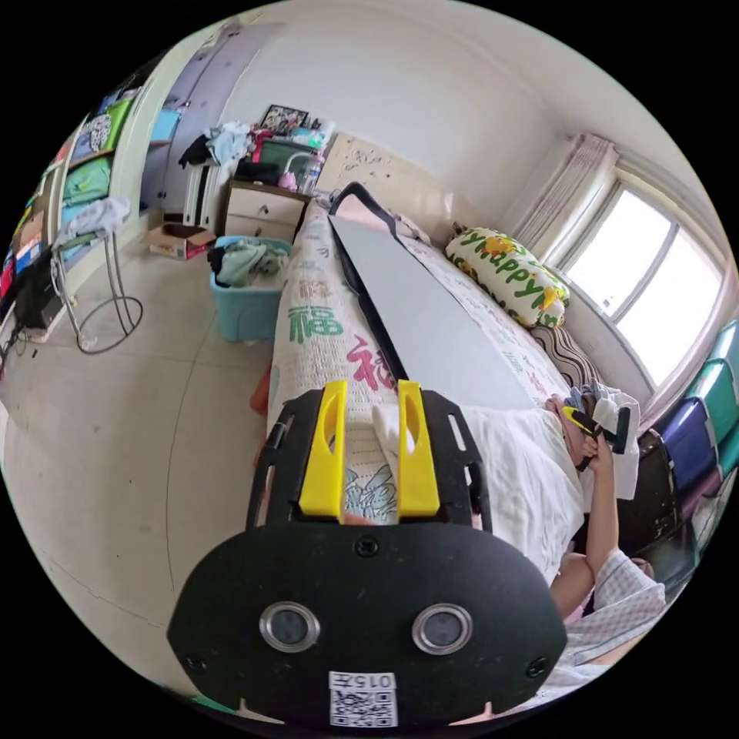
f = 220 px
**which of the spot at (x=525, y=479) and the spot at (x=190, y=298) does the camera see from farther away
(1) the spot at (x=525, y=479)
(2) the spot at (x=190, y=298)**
2

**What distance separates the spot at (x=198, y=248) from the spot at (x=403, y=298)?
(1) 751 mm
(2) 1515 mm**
2

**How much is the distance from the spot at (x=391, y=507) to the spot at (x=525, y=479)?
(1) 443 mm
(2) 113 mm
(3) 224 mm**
3

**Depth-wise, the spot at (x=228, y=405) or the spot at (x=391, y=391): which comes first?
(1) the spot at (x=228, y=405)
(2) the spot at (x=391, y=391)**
2

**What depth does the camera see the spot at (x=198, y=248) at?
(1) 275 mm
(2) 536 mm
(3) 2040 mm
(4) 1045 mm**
4

